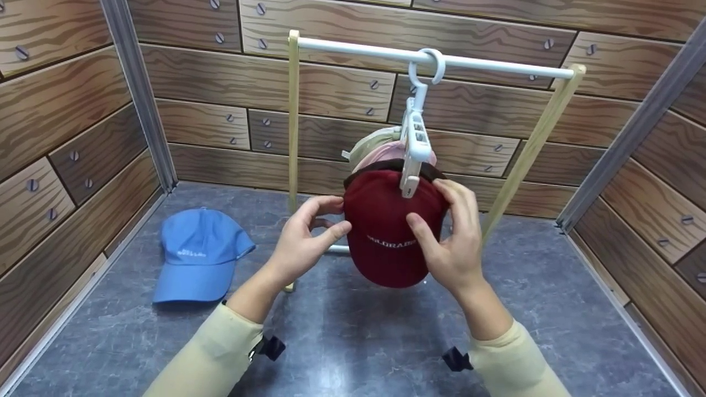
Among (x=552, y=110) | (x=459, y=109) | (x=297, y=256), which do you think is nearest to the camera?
(x=297, y=256)

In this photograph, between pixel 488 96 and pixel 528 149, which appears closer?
pixel 528 149

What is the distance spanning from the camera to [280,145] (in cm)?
81.3

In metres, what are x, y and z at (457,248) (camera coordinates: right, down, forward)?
(0.153, 0.075, 0.397)

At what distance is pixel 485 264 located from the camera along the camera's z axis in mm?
729

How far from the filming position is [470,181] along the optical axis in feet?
2.83

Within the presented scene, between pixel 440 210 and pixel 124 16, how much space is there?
0.73 m

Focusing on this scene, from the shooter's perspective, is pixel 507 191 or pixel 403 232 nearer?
pixel 403 232

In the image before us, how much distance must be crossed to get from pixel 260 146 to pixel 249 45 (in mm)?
253

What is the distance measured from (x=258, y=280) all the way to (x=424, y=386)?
13.32 inches

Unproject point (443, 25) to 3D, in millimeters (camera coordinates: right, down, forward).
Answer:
(212, -347, 623)

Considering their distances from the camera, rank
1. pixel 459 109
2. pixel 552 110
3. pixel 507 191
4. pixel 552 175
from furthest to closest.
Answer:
pixel 552 175
pixel 459 109
pixel 507 191
pixel 552 110

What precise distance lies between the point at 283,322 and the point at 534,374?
0.40 metres

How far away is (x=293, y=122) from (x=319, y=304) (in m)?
0.36

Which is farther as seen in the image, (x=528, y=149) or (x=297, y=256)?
(x=528, y=149)

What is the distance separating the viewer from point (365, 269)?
0.54m

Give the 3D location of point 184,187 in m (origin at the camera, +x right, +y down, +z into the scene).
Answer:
(-0.436, -0.012, 0.829)

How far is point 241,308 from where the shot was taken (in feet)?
1.33

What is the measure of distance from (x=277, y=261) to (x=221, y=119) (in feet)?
1.64

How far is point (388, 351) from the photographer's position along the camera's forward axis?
54.2 centimetres

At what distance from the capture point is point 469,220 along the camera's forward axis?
0.41 meters

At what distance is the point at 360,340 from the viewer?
0.56m

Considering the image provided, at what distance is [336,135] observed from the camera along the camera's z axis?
30.43 inches
